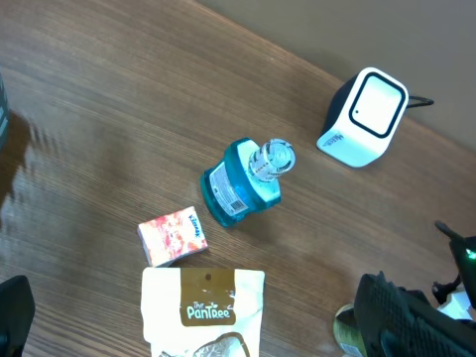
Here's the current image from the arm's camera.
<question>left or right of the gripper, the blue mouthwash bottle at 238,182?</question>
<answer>Right</answer>
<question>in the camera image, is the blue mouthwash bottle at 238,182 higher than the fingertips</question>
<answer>Yes</answer>
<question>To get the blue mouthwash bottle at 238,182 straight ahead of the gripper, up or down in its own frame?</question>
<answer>Down</answer>
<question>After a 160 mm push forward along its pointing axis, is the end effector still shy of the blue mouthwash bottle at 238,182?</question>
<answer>Yes</answer>
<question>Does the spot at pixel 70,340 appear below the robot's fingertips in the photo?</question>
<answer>Yes</answer>
